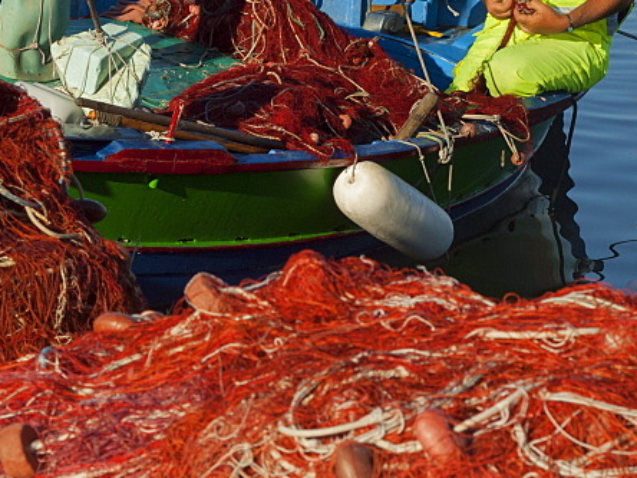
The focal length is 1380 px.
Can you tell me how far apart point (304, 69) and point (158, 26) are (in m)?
1.74

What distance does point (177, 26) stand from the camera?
9075 mm

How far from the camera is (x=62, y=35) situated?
7537 millimetres

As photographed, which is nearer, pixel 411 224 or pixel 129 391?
pixel 129 391

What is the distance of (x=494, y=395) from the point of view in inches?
120

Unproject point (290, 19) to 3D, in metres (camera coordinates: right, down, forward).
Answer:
(-0.17, -1.36, 8.50)

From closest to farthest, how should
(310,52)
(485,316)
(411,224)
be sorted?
(485,316), (411,224), (310,52)

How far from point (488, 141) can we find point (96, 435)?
5215mm

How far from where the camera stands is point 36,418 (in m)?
3.32

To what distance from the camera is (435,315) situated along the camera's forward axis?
3.60 m

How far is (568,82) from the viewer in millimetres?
8372

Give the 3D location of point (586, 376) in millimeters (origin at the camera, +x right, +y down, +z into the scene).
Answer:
(580, 299, 3071)

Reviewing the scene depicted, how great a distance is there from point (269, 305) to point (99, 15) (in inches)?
246

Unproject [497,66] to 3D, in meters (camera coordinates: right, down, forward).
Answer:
(1.06, -1.02, 8.27)

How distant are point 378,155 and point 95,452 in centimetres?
433

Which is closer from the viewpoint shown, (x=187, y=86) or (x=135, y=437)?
(x=135, y=437)

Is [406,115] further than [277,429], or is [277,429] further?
[406,115]

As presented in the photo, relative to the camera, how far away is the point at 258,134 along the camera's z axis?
7.17 meters

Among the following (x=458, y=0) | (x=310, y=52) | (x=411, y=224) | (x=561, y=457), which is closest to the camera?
(x=561, y=457)

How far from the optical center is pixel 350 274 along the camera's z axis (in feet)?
12.9

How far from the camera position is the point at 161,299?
23.9 ft

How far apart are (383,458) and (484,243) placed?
6.43 metres

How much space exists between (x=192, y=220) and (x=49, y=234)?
2.83 metres
